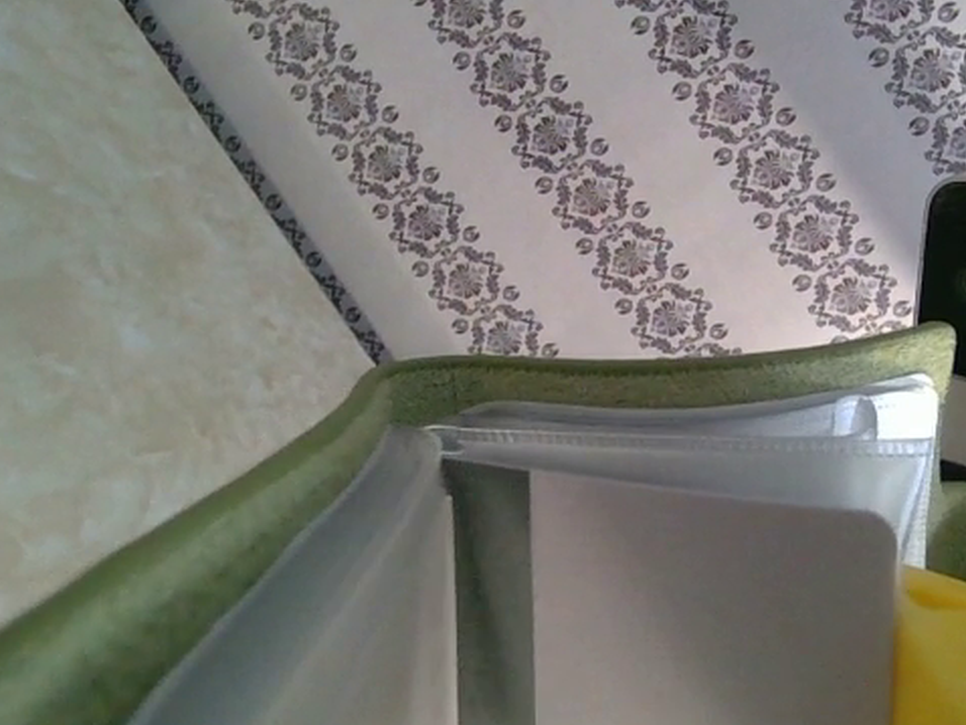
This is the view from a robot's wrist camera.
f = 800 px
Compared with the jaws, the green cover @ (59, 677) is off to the left.
